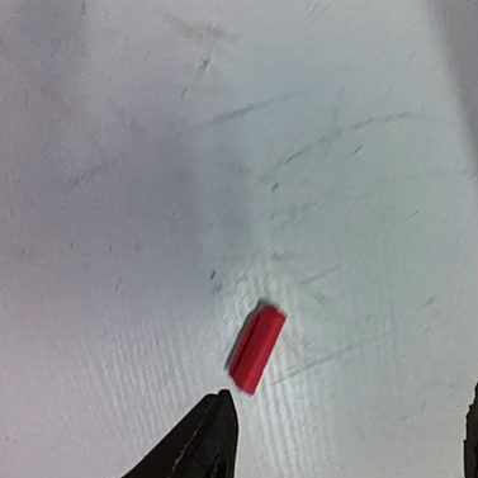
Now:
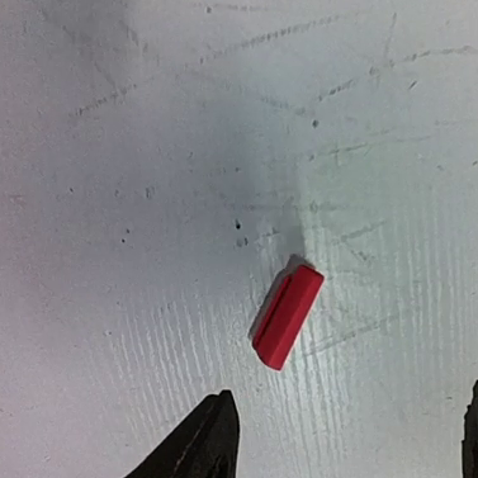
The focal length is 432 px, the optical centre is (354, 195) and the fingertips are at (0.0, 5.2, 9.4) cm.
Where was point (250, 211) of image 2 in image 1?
[223, 261]
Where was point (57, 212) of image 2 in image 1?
[59, 264]
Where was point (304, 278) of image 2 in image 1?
[270, 316]
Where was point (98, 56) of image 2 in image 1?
[91, 131]
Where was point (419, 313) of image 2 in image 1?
[372, 344]
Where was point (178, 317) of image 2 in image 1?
[164, 352]
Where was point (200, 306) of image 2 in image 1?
[183, 342]
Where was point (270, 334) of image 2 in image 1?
[243, 365]
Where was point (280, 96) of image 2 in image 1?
[245, 164]
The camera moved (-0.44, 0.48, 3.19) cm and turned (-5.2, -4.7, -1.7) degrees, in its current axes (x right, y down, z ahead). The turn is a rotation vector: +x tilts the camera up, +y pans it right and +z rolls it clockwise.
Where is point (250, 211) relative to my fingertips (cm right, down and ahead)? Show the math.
Match in image 1: (223, 261)
Lens distortion: too large to triangulate
Estimated depth ≈ 15.7 cm
Right of the camera = (x − centre x) × depth ÷ focal length = (250 − 354) × 15.7 ÷ 432 = -3.8 cm
Down from the camera = (y − centre y) × depth ÷ focal length = (211 − 195) × 15.7 ÷ 432 = 0.6 cm
Offset = (right, down, depth) − fingertips = (-3.8, 0.6, 15.7) − (0.0, 5.2, 9.4) = (-3.8, -4.6, 6.3) cm
Would the fingertips close on that exact spot? no
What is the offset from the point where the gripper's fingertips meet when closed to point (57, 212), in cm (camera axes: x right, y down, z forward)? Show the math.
Match in image 1: (59, 264)
Lens distortion: too large to triangulate
Estimated depth ≈ 13.2 cm
Right of the camera ≈ -10.8 cm
Down from the camera ≈ 0.6 cm
Offset = (right, down, depth) − fingertips = (-10.8, 0.6, 13.2) − (0.0, 5.2, 9.4) = (-10.8, -4.6, 3.8) cm
Would the fingertips close on that exact spot? no
